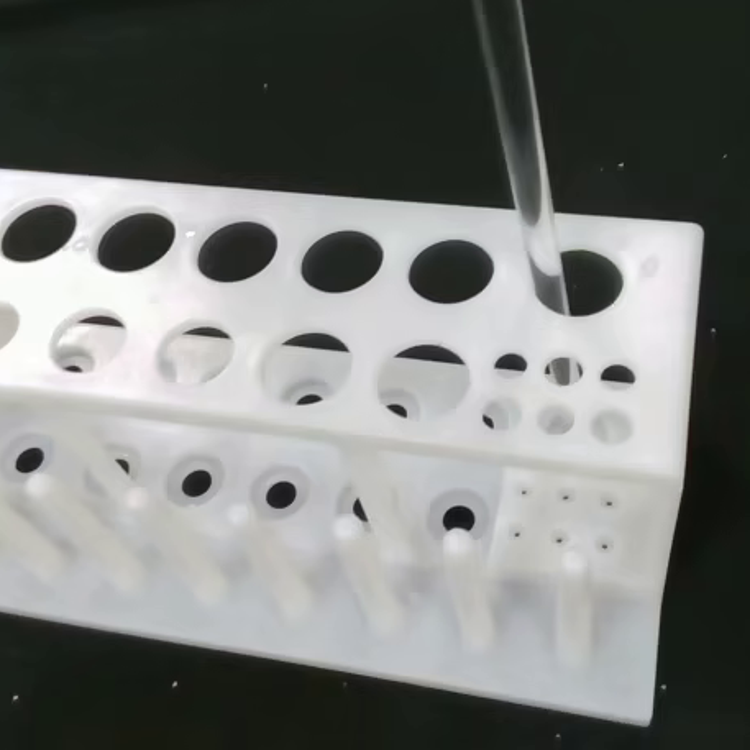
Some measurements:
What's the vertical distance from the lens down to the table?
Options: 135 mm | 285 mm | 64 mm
285 mm
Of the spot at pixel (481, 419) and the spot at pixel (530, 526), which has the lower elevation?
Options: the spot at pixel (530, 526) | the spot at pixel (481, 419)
the spot at pixel (530, 526)
